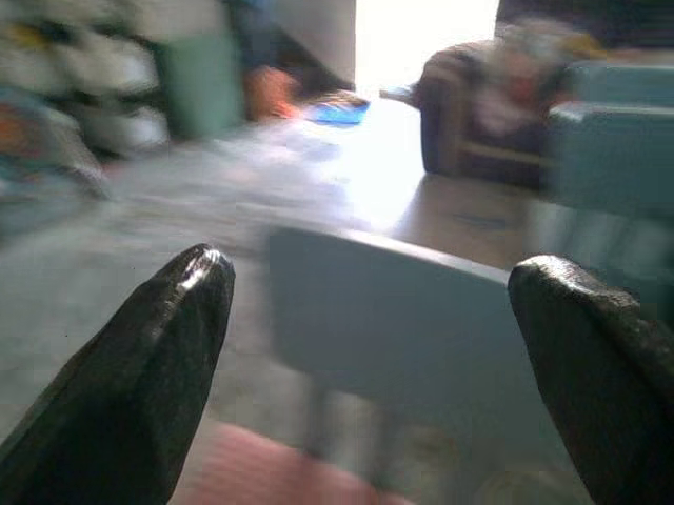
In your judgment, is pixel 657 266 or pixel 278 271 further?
pixel 657 266

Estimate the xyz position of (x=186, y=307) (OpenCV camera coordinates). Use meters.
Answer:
(-0.027, 0.010, 0.074)

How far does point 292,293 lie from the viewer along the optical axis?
1.474 feet

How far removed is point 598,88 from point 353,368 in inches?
36.96

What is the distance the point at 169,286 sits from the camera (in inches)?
2.95

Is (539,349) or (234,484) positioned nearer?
(539,349)

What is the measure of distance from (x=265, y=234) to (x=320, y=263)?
67 mm

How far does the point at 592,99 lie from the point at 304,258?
3.032ft

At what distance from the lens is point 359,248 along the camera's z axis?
0.40 m

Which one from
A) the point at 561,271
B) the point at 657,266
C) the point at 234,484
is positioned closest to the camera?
the point at 561,271

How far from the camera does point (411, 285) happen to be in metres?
0.39

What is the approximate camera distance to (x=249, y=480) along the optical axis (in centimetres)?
47.5

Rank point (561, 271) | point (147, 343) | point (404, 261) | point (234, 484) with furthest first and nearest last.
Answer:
point (234, 484) > point (404, 261) > point (561, 271) > point (147, 343)

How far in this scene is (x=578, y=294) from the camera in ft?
0.25

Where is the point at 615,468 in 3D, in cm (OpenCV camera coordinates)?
(4.3, 3.4, 6.8)

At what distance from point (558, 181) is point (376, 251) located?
604 mm

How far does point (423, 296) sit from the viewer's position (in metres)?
0.38

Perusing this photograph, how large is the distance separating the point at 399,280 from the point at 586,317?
0.32m

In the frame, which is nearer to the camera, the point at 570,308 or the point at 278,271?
the point at 570,308

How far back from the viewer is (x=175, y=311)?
0.07 m

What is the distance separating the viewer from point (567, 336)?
3.06 inches

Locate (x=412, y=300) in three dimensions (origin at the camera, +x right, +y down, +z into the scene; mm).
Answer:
(64, 45, 390)

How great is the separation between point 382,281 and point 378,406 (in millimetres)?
154
